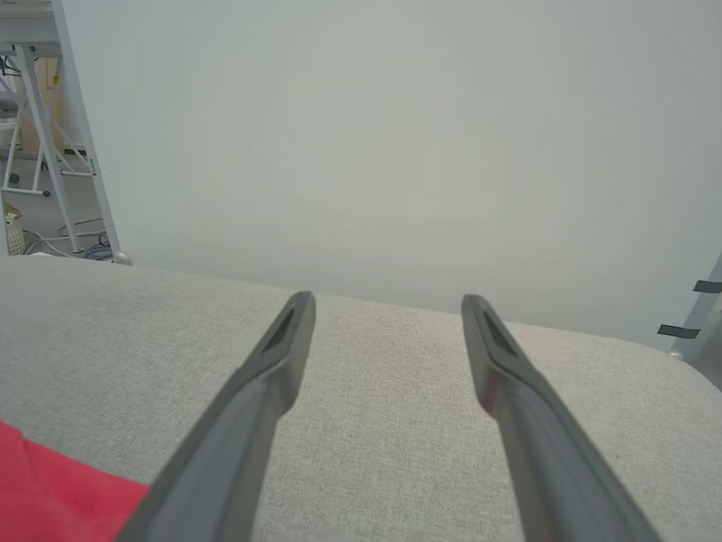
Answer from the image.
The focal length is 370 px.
Report the depth value at the spot at pixel (621,443). Looks like 307 mm.
Give me the difference in range between the spot at pixel (16,171) and the spot at pixel (86,38), the first being farther. I'd say 1895 mm.
Depth of the spot at pixel (126,469) from the viewer? Its depth is about 266 mm.
Checking: how far is the spot at pixel (341,269) from my camera right now? Its depth is about 748 mm.
